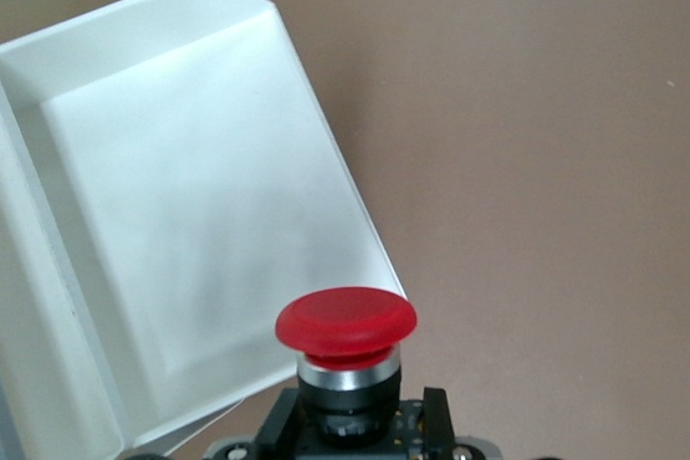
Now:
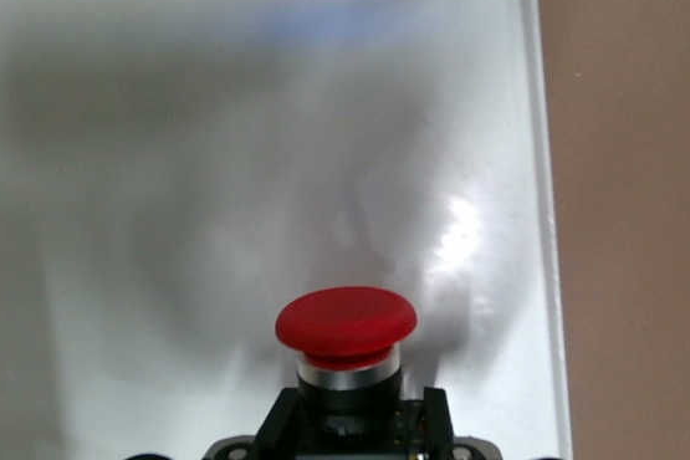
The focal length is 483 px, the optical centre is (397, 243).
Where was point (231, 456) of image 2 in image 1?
on the gripper
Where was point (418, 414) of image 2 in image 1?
on the gripper
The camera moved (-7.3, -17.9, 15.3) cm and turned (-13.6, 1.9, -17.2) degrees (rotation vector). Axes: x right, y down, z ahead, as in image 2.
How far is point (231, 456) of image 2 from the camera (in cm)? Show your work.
Match in image 1: it moves with the camera, so can't triangulate
Estimated depth ≈ 11.5 cm
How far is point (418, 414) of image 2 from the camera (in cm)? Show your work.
Match in image 1: it moves with the camera, so can't triangulate
Estimated depth ≈ 14.1 cm
